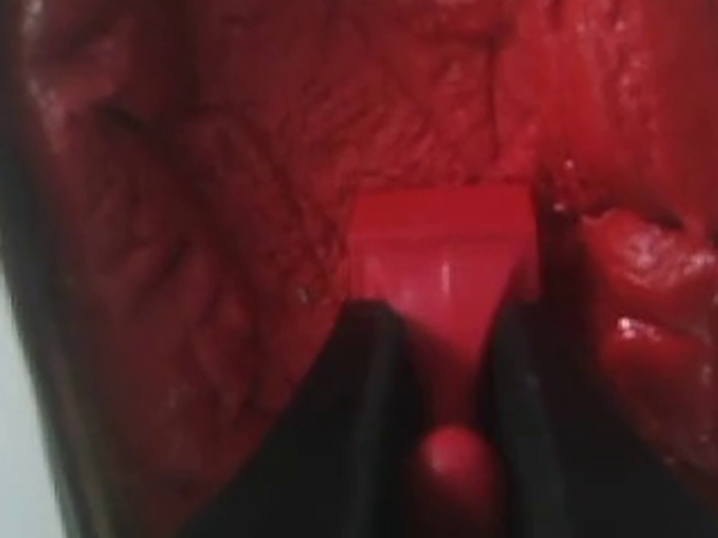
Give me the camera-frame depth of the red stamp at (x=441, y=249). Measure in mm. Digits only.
112
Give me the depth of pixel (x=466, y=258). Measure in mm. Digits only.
112
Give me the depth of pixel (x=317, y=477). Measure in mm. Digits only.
86
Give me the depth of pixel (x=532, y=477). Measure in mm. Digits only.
87
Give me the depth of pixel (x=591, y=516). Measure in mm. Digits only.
79
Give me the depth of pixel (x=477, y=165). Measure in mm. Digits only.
121
